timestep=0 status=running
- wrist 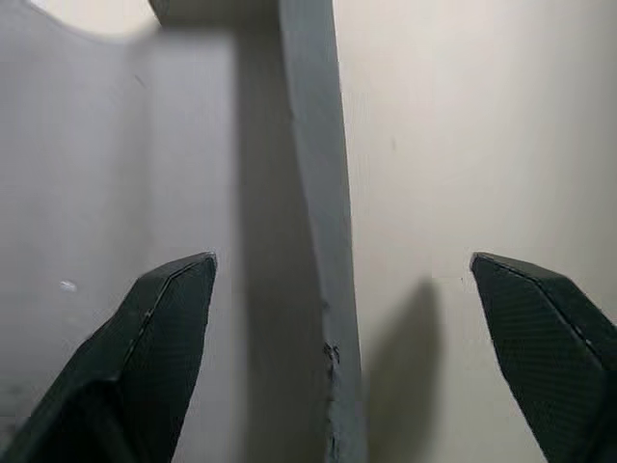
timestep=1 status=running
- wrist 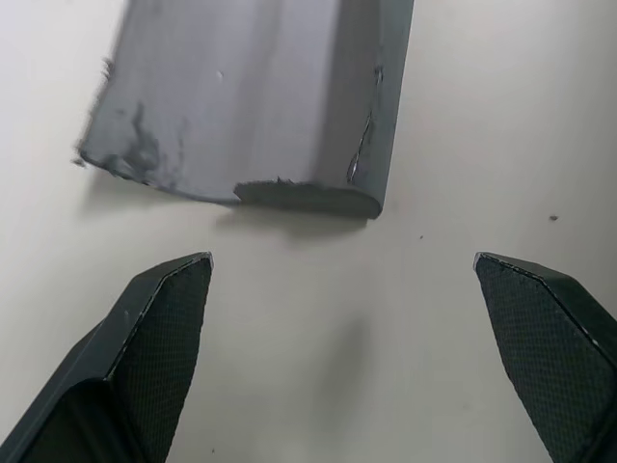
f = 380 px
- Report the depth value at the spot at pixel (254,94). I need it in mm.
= 177
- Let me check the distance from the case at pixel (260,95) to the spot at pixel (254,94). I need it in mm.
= 3
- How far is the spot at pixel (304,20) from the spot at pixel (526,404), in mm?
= 180
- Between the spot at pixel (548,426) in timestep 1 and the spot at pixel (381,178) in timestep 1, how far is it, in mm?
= 87
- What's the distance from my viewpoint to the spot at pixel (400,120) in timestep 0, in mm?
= 130
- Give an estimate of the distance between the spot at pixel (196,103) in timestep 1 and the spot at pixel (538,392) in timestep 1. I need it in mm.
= 173
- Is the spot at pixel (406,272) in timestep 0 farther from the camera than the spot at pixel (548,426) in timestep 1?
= yes
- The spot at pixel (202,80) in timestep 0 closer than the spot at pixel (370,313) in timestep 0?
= no
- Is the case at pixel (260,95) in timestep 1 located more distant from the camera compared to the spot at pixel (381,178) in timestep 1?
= yes
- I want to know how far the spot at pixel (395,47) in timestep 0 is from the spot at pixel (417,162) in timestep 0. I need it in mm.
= 45
